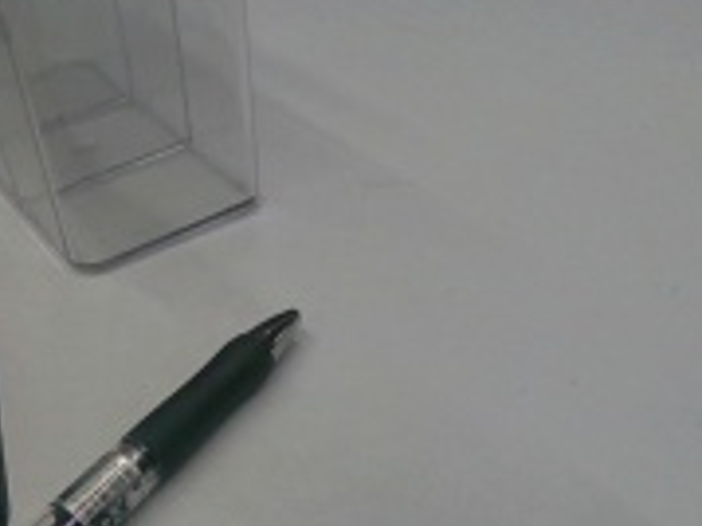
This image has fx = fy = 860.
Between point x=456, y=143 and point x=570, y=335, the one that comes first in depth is point x=570, y=335.
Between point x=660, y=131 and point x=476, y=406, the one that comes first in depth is point x=476, y=406.
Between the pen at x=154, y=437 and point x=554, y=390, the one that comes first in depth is the pen at x=154, y=437.
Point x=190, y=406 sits 175 millimetres from the camera.
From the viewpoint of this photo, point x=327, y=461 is 175 millimetres away.
